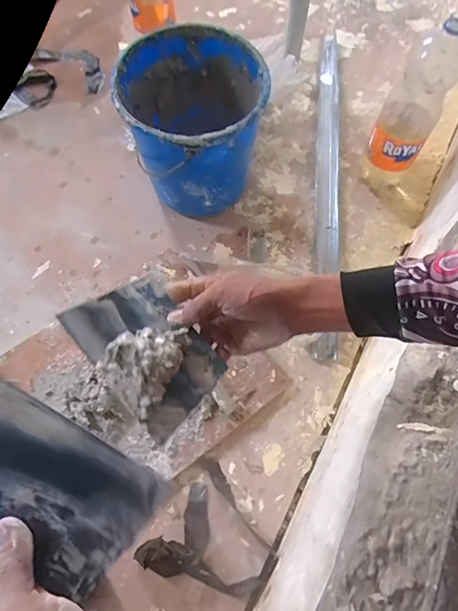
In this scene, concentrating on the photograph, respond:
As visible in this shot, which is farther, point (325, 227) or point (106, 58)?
point (106, 58)

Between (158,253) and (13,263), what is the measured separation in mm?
298

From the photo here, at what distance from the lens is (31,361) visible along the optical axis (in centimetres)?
76.4

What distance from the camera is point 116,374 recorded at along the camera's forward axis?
369 mm

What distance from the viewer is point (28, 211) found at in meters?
0.900

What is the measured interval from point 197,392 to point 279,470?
386mm

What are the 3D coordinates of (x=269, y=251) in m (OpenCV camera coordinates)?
(0.083, -0.110, 0.858)

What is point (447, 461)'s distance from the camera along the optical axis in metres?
0.461

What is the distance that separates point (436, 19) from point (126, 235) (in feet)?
3.430

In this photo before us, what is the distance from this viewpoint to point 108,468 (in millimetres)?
295

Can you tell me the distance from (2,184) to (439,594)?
3.413ft

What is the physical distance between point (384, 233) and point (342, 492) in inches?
21.65

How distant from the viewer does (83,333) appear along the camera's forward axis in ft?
1.243

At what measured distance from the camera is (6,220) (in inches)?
35.12

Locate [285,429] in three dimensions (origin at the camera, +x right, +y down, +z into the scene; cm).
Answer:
(9.8, 21.6, 72.9)

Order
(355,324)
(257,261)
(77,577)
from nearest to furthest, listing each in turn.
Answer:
(77,577)
(355,324)
(257,261)

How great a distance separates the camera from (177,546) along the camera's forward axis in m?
0.655

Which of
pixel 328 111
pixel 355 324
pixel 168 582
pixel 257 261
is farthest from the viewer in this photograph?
pixel 328 111

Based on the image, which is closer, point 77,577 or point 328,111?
point 77,577

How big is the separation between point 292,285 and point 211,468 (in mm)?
433

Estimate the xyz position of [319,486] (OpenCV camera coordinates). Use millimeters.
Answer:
(134, 266, 616)

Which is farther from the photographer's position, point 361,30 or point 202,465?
point 361,30

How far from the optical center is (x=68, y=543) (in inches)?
11.38
